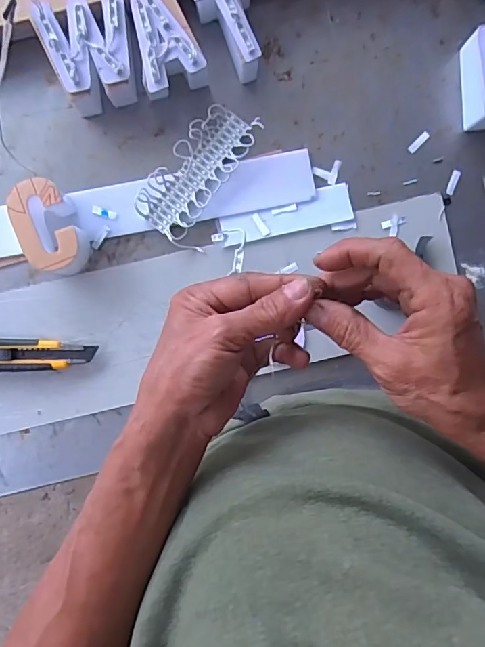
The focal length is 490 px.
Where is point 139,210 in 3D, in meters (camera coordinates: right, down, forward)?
(-0.101, -0.110, 0.477)

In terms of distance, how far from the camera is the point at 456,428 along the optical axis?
27.8 centimetres

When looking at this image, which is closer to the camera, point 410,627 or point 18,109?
point 410,627

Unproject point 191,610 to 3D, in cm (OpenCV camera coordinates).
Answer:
(-2.8, 15.8, 26.4)

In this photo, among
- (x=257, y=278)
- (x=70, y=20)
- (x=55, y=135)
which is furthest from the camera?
(x=55, y=135)

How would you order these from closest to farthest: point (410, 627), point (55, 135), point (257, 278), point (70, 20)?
1. point (410, 627)
2. point (257, 278)
3. point (70, 20)
4. point (55, 135)

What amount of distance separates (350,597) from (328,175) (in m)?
0.386

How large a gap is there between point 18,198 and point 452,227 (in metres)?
0.421

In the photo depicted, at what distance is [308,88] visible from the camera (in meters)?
0.497

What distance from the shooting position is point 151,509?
0.965 feet

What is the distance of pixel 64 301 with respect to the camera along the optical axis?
1.591 feet

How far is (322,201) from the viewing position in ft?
1.616

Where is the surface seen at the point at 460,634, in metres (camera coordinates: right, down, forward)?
(0.097, 0.137, 0.211)

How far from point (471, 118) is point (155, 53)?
31.3 cm

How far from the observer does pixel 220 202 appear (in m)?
0.484

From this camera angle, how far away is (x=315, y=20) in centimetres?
49.4

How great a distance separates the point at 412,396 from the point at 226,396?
113 millimetres

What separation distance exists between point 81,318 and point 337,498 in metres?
0.320

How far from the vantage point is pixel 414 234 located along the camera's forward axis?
0.493 meters

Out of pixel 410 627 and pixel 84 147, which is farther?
pixel 84 147

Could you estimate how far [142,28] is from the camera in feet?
1.460

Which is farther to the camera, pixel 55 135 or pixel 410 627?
pixel 55 135

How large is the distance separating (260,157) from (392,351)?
0.278 meters
